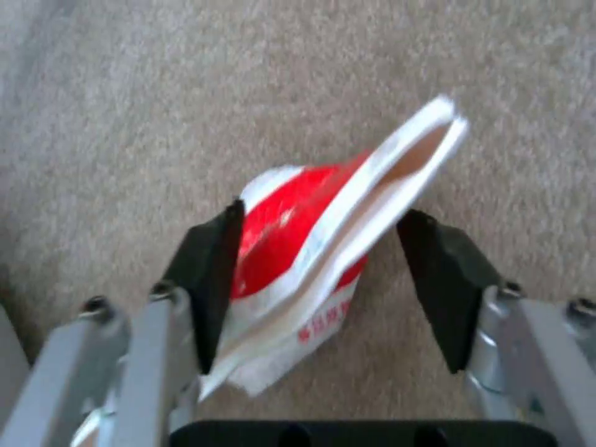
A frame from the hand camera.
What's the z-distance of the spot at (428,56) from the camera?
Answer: 0.170 m.
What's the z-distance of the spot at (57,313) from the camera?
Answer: 0.225 m.
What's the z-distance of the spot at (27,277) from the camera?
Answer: 0.240 m.
